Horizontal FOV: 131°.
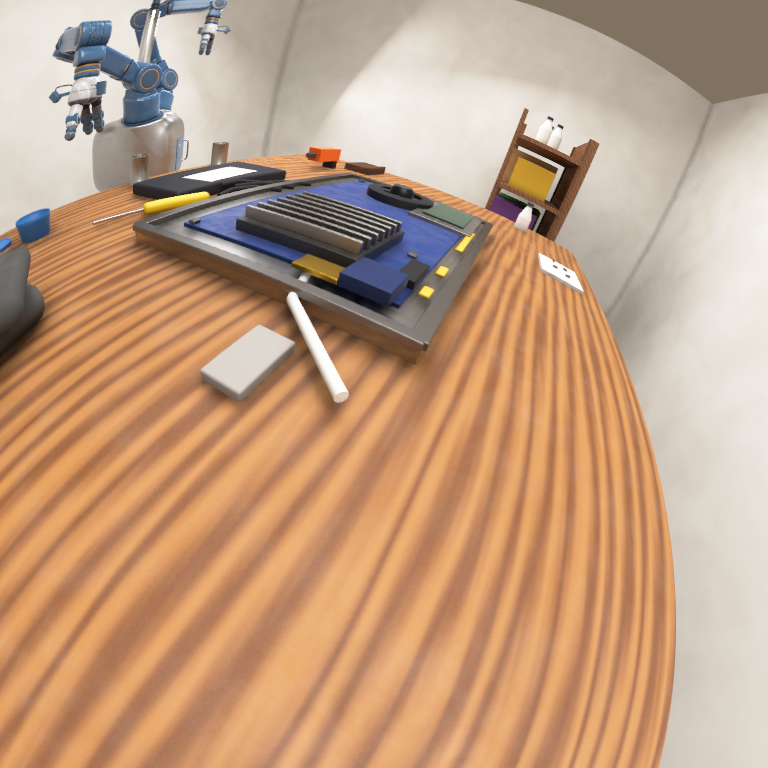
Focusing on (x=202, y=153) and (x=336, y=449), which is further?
(x=202, y=153)

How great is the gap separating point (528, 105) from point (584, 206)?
85.0 centimetres

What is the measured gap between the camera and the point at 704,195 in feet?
3.75

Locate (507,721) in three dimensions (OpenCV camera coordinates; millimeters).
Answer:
(84, 229, 133)

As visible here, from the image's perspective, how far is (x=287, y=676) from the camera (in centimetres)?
13.8

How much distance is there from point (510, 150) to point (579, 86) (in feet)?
3.75

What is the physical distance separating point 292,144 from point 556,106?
2.21 metres

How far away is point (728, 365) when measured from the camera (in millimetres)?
853

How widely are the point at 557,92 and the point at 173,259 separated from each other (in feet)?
8.59

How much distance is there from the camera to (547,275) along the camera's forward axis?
0.83m

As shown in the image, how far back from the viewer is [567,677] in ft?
0.52

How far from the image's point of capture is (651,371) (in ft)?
4.76

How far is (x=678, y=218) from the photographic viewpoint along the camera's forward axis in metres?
1.45

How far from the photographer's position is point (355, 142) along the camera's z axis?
7.359 ft

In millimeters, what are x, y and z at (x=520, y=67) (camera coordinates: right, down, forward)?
(958, -2220, 1454)

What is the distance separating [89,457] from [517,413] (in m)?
0.42

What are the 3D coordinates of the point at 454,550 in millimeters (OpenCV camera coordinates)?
(53, 126, 228)

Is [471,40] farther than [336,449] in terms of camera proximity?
Yes

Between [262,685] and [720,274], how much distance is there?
2063 millimetres

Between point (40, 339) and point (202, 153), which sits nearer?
point (40, 339)

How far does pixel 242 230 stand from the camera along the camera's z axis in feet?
1.49

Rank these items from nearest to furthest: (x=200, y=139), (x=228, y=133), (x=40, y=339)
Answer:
(x=40, y=339), (x=200, y=139), (x=228, y=133)

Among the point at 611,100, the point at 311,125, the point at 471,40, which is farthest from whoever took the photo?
the point at 311,125
